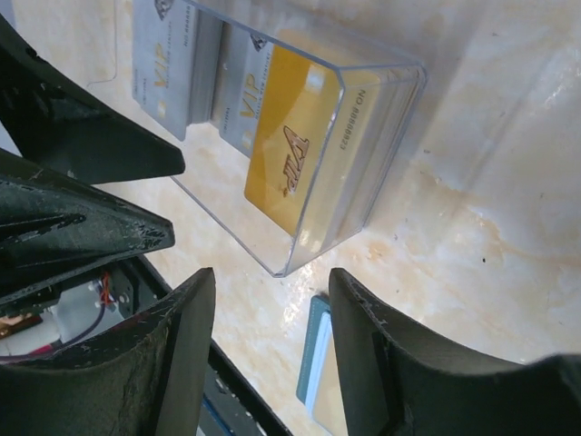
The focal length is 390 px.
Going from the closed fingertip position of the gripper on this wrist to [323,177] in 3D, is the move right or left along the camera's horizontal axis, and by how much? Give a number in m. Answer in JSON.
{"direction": "right", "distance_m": 0.021}

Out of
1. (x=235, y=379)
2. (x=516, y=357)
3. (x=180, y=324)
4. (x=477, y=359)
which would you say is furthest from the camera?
(x=235, y=379)

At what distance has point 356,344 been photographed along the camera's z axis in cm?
10.1

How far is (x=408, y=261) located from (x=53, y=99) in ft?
0.601

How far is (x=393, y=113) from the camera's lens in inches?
6.32

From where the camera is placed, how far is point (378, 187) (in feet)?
0.644

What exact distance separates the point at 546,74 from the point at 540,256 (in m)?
0.069

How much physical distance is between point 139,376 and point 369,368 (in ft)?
0.157

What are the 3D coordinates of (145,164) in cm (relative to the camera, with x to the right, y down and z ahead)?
(-7.2, -2.7, 19.5)

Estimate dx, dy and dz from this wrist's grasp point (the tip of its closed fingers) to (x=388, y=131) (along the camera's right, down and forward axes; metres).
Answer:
(0.048, -0.058, 0.017)

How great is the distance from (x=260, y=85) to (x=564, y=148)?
0.159 m

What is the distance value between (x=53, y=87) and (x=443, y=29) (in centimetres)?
16.6

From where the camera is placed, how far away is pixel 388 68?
0.490ft

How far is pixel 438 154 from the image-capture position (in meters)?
0.173

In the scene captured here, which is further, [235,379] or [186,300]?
[235,379]

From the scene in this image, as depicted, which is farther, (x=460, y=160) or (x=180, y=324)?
(x=460, y=160)

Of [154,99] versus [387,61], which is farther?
[154,99]

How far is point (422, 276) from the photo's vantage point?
7.76 inches

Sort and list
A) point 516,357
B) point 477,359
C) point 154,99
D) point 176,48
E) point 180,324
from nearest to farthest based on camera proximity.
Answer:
point 477,359, point 180,324, point 516,357, point 176,48, point 154,99

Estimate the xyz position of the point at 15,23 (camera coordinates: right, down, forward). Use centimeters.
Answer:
(-37.4, -26.6, 52.3)

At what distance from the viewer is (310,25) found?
0.654 feet

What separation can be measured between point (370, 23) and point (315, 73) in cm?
4.5

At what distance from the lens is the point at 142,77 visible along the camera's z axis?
0.256 m

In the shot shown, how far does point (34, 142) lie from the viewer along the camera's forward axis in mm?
181

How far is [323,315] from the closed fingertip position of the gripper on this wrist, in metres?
0.111

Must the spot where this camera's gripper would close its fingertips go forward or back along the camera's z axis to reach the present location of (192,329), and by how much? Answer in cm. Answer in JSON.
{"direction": "back", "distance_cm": 4.3}

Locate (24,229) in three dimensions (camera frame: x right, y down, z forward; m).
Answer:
(-0.101, 0.004, 0.146)
